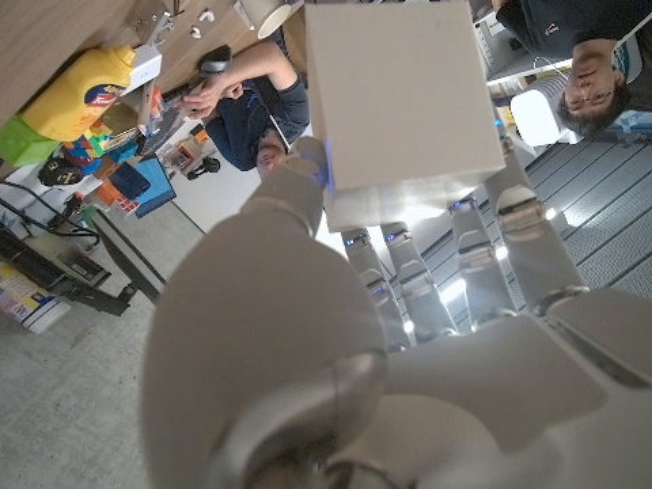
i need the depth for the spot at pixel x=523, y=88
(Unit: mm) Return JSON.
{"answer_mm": 1595}
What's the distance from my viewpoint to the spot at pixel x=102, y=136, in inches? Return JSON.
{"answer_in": 27}
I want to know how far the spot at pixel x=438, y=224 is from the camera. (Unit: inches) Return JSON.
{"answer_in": 96}
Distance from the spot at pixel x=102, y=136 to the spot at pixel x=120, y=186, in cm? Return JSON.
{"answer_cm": 40}
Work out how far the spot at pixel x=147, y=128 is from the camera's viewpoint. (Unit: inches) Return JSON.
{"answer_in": 31}
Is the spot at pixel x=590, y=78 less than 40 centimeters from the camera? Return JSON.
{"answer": false}
